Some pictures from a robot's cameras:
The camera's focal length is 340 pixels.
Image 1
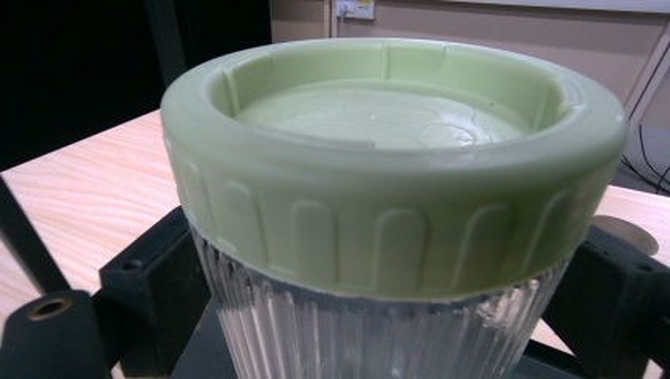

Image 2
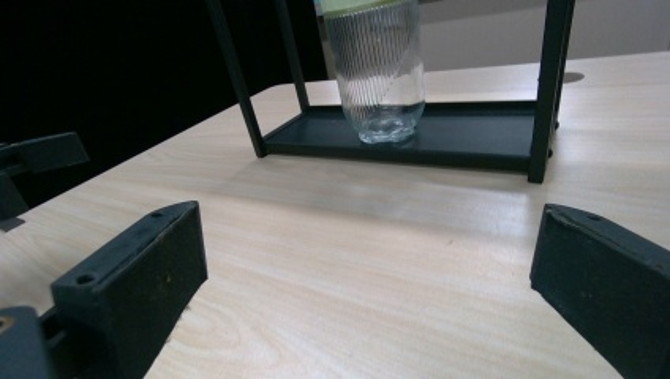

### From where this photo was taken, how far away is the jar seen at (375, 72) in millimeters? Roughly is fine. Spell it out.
Two hundred eighty-five millimetres.

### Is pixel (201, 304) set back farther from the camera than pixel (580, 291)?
Yes.

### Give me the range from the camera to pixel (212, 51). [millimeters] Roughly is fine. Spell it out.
One thousand one hundred fifty-one millimetres.

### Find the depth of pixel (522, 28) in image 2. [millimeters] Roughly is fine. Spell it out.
One thousand four hundred thirty-one millimetres.

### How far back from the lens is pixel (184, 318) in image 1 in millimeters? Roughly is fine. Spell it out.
Seventy millimetres.

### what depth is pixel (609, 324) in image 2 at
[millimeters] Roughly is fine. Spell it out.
Sixty-four millimetres.

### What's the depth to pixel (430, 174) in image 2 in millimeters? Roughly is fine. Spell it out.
Two hundred ninety-six millimetres.

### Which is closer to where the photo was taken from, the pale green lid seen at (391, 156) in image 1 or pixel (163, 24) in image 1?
The pale green lid seen at (391, 156) in image 1.

